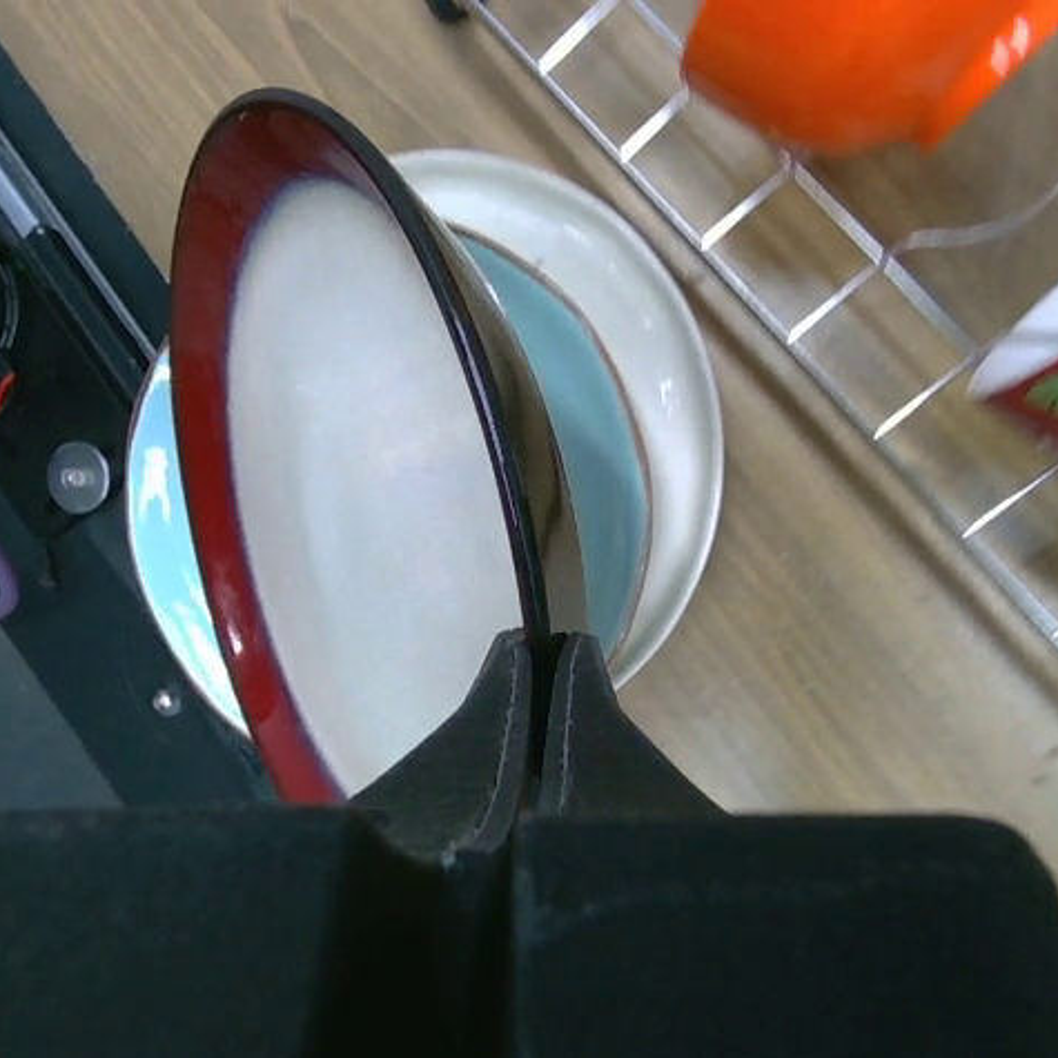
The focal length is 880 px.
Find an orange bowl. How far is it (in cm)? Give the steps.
Position in the image: (827, 76)
Edges: (687, 77), (1010, 77)
Span in pixels = 1010 - 687 = 323 px
Real span ≈ 7.5 cm
Distance from the camera = focal length * real span / span in pixels = 880 * 7.5 / 323 = 20.4 cm
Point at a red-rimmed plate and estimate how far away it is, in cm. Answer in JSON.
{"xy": [370, 468], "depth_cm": 20.8}
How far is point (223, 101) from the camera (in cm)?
34.7
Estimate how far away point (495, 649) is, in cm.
13.6
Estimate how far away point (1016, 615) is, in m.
0.294
